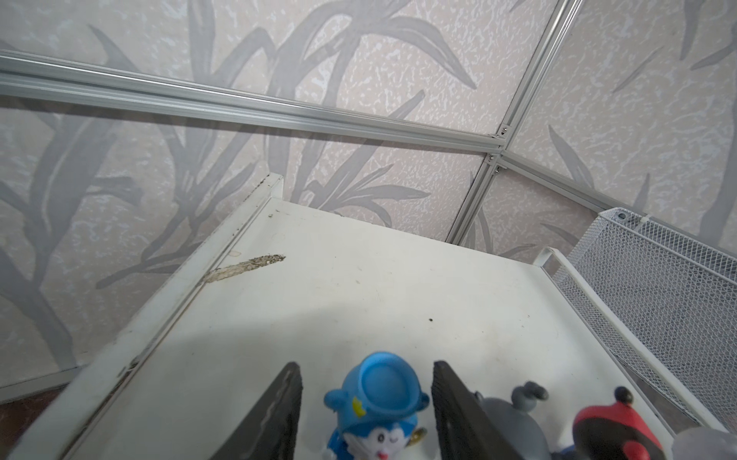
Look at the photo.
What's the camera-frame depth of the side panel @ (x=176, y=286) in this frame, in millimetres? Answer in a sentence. Along the camera's viewing axis, the side panel @ (x=176, y=286) is 118 millimetres out.
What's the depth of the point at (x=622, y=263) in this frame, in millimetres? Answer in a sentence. Along the camera's viewing axis, the point at (x=622, y=263) is 462 millimetres out.
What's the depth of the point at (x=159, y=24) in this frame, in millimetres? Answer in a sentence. Along the camera's viewing axis, the point at (x=159, y=24) is 261 millimetres out.
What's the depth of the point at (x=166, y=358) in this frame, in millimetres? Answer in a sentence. Along the camera's viewing axis, the point at (x=166, y=358) is 117 millimetres out.
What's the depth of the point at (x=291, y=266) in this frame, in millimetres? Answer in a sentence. Along the camera's viewing axis, the point at (x=291, y=266) is 184 millimetres out.
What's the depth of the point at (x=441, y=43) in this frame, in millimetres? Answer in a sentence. Along the camera's viewing axis, the point at (x=441, y=43) is 430 millimetres out.
